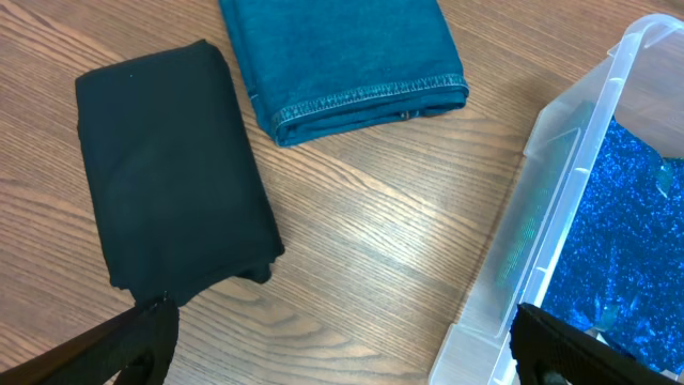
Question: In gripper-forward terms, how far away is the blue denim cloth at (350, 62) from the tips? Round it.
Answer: 28cm

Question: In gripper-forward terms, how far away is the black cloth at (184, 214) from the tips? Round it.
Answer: 20cm

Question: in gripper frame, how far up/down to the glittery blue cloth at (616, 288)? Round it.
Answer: down by 18cm

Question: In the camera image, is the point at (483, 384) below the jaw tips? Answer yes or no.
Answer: yes

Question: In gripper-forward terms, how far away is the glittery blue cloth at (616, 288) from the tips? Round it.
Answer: 21cm

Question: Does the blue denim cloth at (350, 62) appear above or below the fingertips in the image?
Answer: above

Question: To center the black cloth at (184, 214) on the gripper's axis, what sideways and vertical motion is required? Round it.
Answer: left by 14cm, down by 8cm

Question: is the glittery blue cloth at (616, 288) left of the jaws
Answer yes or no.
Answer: no

